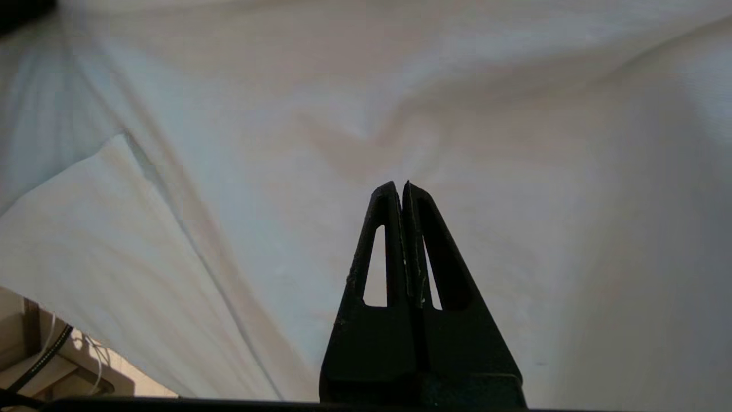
camera range to the point at (330, 145): 16 cm
the point at (307, 44) depth: 15 cm
depth reading for the point at (291, 43): 15 cm
depth reading for the point at (116, 169): 20 cm
camera range gap the point at (312, 129) over the point at (661, 202): 4 cm
